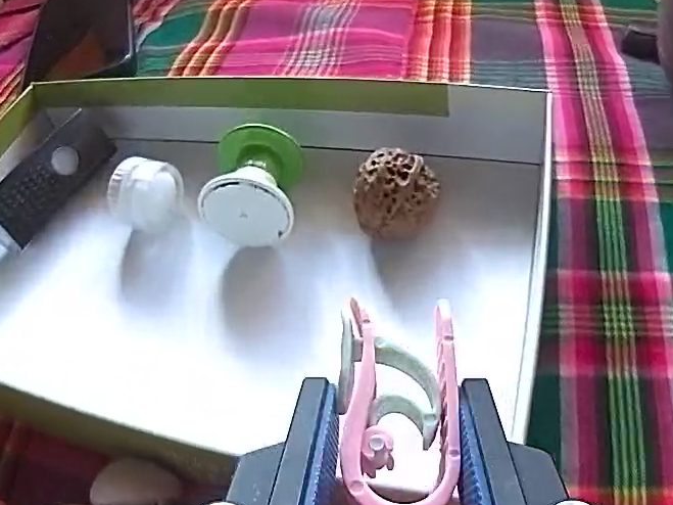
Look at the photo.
Input: Would the pink clip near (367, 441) lead if the pink clip and the walnut got reeled in toward the camera together?
Output: yes
Input: If the gripper always grabs whichever remaining object is closest to the camera, would it grab the walnut earlier than the pink clip?
Output: no
